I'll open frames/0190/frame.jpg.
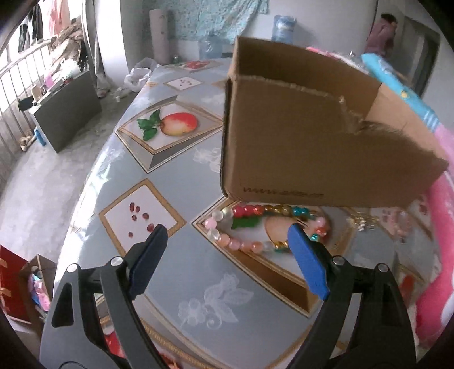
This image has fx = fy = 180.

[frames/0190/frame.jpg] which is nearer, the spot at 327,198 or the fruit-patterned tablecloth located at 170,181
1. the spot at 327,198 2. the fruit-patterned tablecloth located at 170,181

1

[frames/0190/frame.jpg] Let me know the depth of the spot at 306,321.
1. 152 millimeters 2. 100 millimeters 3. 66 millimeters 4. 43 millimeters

2

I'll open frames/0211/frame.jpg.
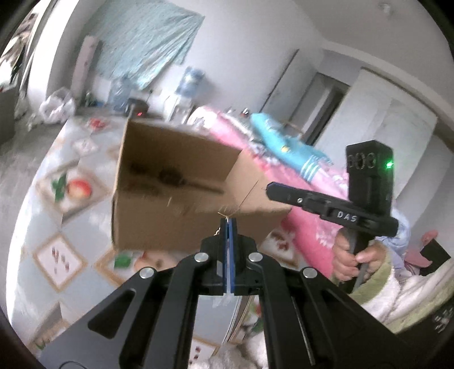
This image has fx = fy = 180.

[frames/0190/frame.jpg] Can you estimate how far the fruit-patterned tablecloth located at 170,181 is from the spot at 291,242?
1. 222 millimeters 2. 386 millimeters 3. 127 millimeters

3

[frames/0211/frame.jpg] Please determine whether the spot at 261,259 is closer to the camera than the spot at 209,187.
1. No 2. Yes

2

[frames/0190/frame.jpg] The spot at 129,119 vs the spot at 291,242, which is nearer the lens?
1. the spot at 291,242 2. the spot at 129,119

1

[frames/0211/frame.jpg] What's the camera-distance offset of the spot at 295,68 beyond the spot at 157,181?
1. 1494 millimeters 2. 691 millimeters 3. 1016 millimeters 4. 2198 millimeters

4

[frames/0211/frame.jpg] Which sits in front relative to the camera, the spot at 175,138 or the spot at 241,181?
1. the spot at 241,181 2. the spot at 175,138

2

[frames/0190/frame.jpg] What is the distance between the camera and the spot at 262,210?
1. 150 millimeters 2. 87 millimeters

1

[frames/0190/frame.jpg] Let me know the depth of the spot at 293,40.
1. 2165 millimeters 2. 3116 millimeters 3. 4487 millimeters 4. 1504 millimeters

4

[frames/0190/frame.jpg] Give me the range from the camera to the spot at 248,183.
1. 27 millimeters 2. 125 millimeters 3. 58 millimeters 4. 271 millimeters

2

